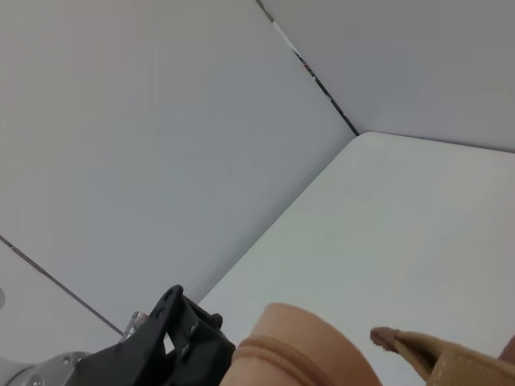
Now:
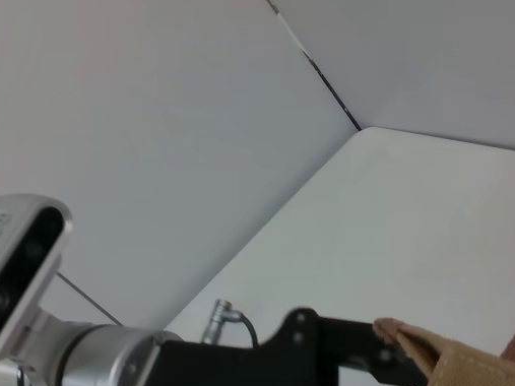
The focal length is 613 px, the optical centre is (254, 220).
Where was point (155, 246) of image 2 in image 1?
[156, 255]
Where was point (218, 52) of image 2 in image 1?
[215, 60]
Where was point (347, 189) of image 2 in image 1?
[346, 194]
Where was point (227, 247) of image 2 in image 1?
[227, 254]
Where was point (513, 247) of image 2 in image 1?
[512, 248]
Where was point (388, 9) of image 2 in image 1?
[382, 14]
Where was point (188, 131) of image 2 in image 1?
[186, 140]
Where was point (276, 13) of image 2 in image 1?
[272, 21]
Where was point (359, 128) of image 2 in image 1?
[357, 133]
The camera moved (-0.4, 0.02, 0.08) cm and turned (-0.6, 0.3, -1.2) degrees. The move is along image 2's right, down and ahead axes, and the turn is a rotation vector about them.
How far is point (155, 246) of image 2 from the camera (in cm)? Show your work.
In image 1: (156, 255)
Lens distortion: small
Without the rotation = (156, 255) rotated by (0.6, -0.3, 1.2) degrees = (152, 246)
Shift in x = 152 - 155 = -3 px, too small to triangulate
Estimated depth ~ 75.3 cm
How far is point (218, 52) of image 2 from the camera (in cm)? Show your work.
In image 1: (215, 60)
Lens distortion: small
Without the rotation = (215, 60) rotated by (0.6, -0.3, 1.2) degrees = (215, 52)
Shift in x = 215 - 218 = -3 px, too small to triangulate
Estimated depth ~ 72.0 cm
